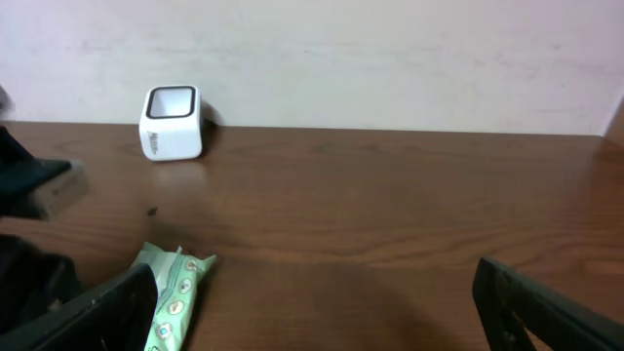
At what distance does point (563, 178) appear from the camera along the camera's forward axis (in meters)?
0.459

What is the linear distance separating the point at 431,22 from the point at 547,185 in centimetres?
29.7

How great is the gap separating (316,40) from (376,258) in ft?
1.195

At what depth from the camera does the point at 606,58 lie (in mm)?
513

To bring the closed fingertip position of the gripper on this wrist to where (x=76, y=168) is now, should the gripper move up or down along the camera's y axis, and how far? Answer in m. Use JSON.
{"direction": "up", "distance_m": 0.039}

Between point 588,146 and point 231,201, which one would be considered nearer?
point 231,201

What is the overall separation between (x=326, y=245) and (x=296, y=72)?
12.83 inches

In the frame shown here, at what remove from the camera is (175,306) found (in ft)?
0.795

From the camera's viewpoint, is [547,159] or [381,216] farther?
[547,159]

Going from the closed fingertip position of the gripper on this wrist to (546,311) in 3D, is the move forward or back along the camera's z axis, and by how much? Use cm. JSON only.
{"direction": "back", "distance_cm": 2.7}

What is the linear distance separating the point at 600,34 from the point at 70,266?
72.6 cm

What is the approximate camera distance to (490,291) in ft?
0.289

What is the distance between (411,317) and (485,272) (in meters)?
0.199

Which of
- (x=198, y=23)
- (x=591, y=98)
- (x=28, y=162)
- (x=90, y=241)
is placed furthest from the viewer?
(x=591, y=98)

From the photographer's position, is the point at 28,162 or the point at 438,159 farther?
the point at 438,159

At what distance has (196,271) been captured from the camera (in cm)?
26.4

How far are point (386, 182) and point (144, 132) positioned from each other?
1.152 ft

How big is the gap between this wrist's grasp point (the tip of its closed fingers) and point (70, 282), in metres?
0.169

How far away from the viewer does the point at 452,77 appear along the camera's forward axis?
537mm

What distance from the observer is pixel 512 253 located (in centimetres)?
32.9

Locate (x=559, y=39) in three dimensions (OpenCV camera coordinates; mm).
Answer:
(399, -215, 499)

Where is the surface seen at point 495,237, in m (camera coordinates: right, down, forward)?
(0.208, 0.070, 0.350)

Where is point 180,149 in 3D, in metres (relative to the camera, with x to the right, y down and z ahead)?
(-0.192, -0.037, 0.473)

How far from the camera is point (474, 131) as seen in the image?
586 millimetres

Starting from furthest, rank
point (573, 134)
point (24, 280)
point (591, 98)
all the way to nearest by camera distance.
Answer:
point (573, 134) > point (591, 98) > point (24, 280)

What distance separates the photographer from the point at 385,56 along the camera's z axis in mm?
523

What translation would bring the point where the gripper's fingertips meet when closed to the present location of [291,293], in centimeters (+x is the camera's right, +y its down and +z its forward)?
(-1.6, 7.2, 18.8)
